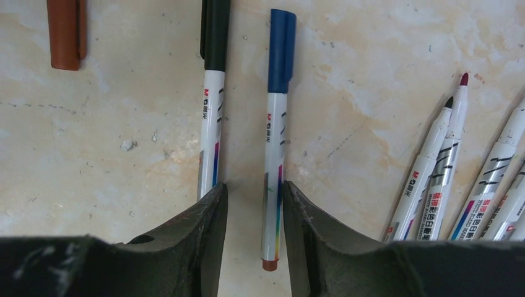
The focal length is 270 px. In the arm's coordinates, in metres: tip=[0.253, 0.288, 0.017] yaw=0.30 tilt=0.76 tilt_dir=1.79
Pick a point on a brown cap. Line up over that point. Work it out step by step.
Brown cap: at (66, 55)
Where the gripper would land: (255, 185)
Error right in the picture ≈ -0.091 m
Error up in the picture ≈ 0.068 m
Picture right, in the arm's axes = (cos(yaw), sin(yaw)) = (cos(0.30), sin(0.30)) = (0.955, 0.296)
Picture up, in the arm's axes = (-sin(yaw), cos(yaw)) = (-0.296, 0.955)
Move = error right × picture right + error up × picture up = -0.091 × (0.955, 0.296) + 0.068 × (-0.296, 0.955) = (-0.107, 0.038) m
New position = tip + move = (0.253, 0.288) + (-0.107, 0.038) = (0.146, 0.326) m
Length of the move = √((-0.107)² + 0.038²) = 0.114 m
Already lined up (within 0.02 m)? 0.114 ≥ 0.02, so no
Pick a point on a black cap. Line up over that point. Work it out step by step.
Black cap: at (213, 17)
Where the gripper would land: (255, 185)
Error right in the picture ≈ -0.021 m
Error up in the picture ≈ 0.086 m
Picture right, in the arm's axes = (cos(yaw), sin(yaw)) = (cos(0.30), sin(0.30)) = (0.955, 0.296)
Picture up, in the arm's axes = (-sin(yaw), cos(yaw)) = (-0.296, 0.955)
Move = error right × picture right + error up × picture up = -0.021 × (0.955, 0.296) + 0.086 × (-0.296, 0.955) = (-0.046, 0.076) m
New position = tip + move = (0.253, 0.288) + (-0.046, 0.076) = (0.207, 0.364) m
Length of the move = √((-0.046)² + 0.076²) = 0.089 m
Already lined up (within 0.02 m)? 0.089 ≥ 0.02, so no
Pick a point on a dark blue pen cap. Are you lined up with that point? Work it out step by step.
Dark blue pen cap: at (283, 18)
Where the gripper would land: (255, 185)
Error right in the picture ≈ 0.012 m
Error up in the picture ≈ 0.086 m
Picture right, in the arm's axes = (cos(yaw), sin(yaw)) = (cos(0.30), sin(0.30)) = (0.955, 0.296)
Picture up, in the arm's axes = (-sin(yaw), cos(yaw)) = (-0.296, 0.955)
Move = error right × picture right + error up × picture up = 0.012 × (0.955, 0.296) + 0.086 × (-0.296, 0.955) = (-0.014, 0.086) m
New position = tip + move = (0.253, 0.288) + (-0.014, 0.086) = (0.239, 0.374) m
Length of the move = √((-0.014)² + 0.086²) = 0.087 m
Lined up (within 0.02 m)? 0.087 ≥ 0.02, so no
